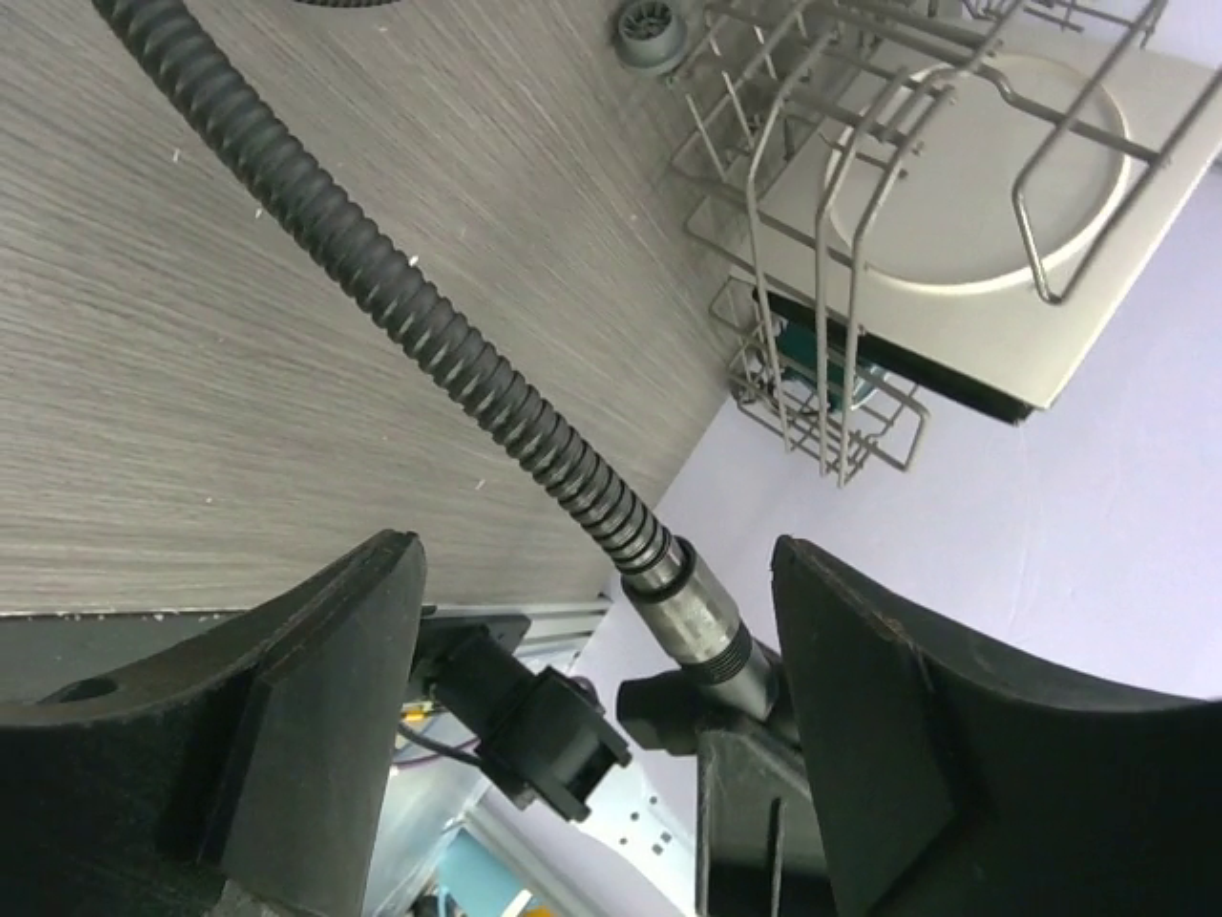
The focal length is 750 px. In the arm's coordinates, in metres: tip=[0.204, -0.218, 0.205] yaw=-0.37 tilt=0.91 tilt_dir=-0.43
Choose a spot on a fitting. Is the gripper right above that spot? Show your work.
Fitting: at (690, 612)
Going straight down, the gripper lands at: (91, 207)
Gap right in the image: about 0.013 m
Gap up in the image: about -0.025 m
Image right, in the arm's axes = (cos(yaw), sin(yaw)) = (cos(-0.37), sin(-0.37)) = (0.932, -0.362)
Image up, in the arm's axes = (-sin(yaw), cos(yaw)) = (0.362, 0.932)
Move = gap right * image right + gap up * image up = 0.013 * (0.932, -0.362) + (-0.025) * (0.362, 0.932) = (0.003, -0.028) m
Goal = tip + move = (0.204, -0.218) + (0.003, -0.028) = (0.207, -0.246) m
Length of the move = sqrt(0.003^2 + (-0.028)^2) = 0.028 m
Lined up (within 0.02 m)? 0.028 >= 0.02, so no
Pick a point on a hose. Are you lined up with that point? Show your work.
Hose: at (403, 295)
Going straight down, the gripper lands at: (91, 207)
Gap right in the image: about -0.003 m
Gap up in the image: about 0.049 m, ignoring height (the point only appears below the landing spot because of the viewpoint)
Image right, in the arm's axes = (cos(yaw), sin(yaw)) = (cos(-0.37), sin(-0.37)) = (0.932, -0.362)
Image up, in the arm's axes = (-sin(yaw), cos(yaw)) = (0.362, 0.932)
Move = gap right * image right + gap up * image up = -0.003 * (0.932, -0.362) + 0.049 * (0.362, 0.932) = (0.015, 0.047) m
Goal = tip + move = (0.204, -0.218) + (0.015, 0.047) = (0.219, -0.171) m
Length of the move = sqrt(0.015^2 + 0.047^2) = 0.049 m
Lined up (within 0.02 m)? 0.049 >= 0.02, so no
